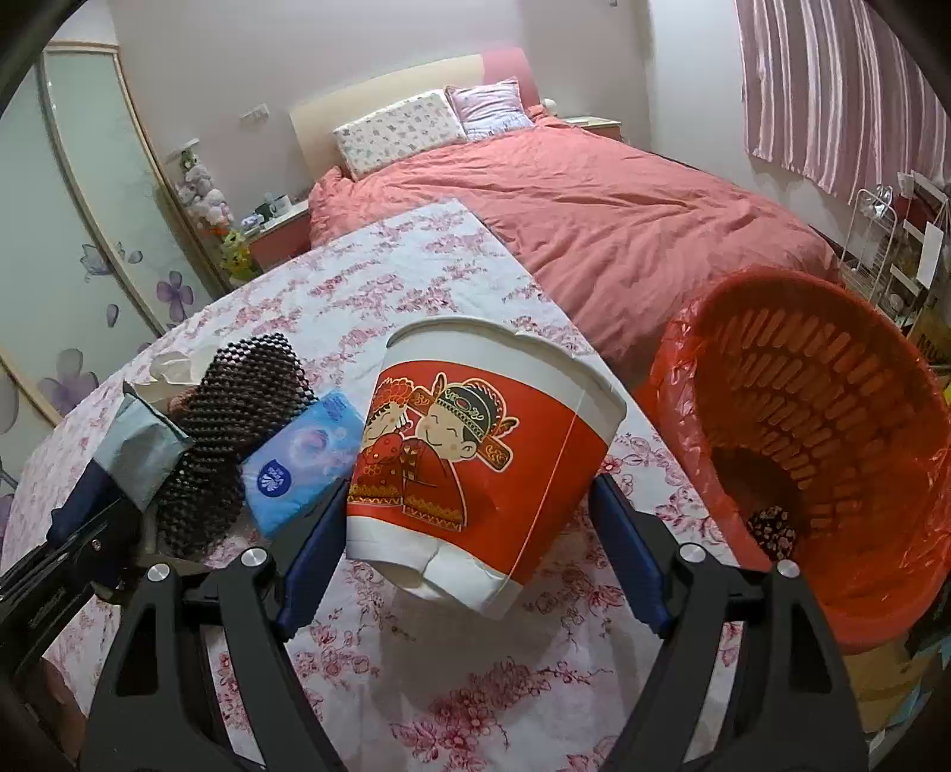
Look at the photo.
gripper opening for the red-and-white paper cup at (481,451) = 6.7 centimetres
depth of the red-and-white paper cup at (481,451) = 9.4 centimetres
